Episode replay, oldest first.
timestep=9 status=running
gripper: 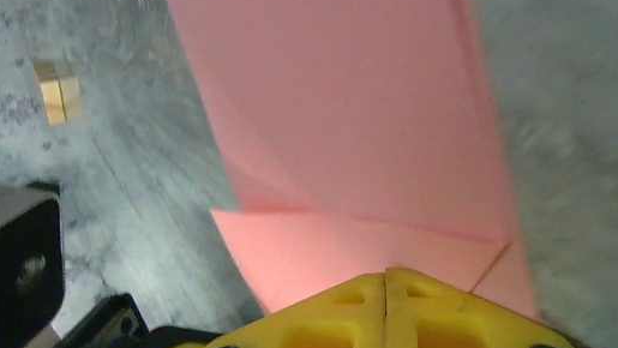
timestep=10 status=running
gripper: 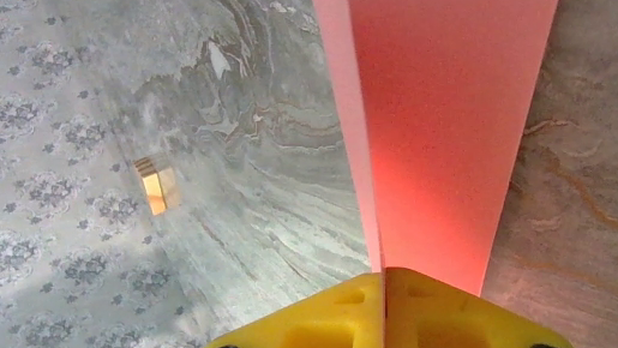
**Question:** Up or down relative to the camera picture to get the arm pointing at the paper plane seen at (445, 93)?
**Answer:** up

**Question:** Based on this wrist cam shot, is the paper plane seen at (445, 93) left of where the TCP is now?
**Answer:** no

